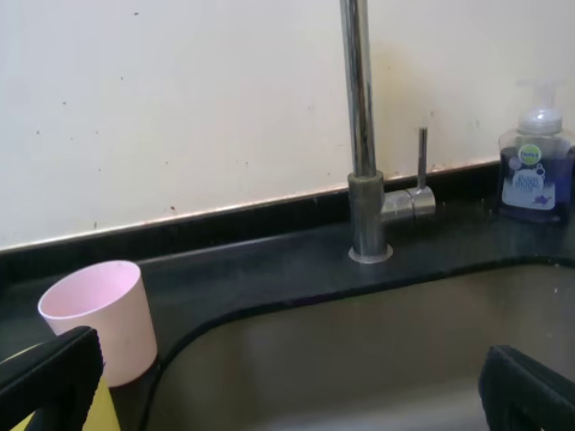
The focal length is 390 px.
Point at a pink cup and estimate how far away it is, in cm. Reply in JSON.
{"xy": [91, 295], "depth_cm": 34.0}
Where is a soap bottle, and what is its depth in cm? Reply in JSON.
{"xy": [538, 145], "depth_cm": 45.8}
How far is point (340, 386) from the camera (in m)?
0.40
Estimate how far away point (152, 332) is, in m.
0.35
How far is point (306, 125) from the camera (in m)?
0.49
